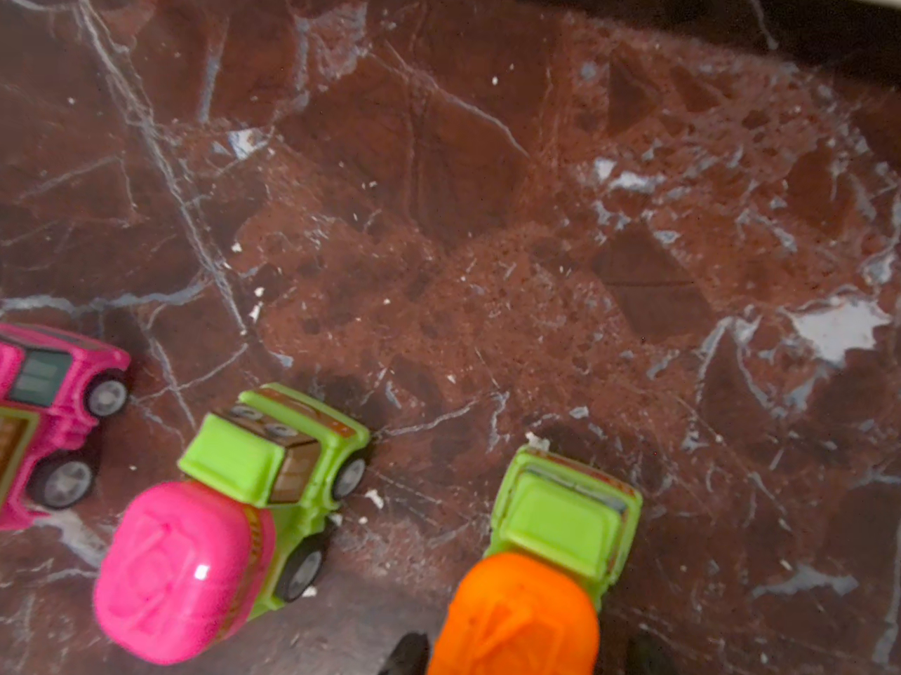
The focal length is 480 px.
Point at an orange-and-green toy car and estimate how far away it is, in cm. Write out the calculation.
Pixel: (513, 661)
Endpoints: (458, 589), (598, 640)
Apparent span = √((598 − 458)² + (640 − 589)²) = 149 px
Physical span ≈ 2.5 cm
Distance = focal length × physical span / apparent span = 480 × 2.5 / 149 = 8.1 cm
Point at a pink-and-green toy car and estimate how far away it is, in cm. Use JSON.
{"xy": [218, 547], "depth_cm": 8.7}
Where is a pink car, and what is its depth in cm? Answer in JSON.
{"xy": [31, 366], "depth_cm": 11.0}
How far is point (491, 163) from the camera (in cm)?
13.5
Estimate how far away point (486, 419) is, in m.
0.120
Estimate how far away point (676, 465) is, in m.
0.113
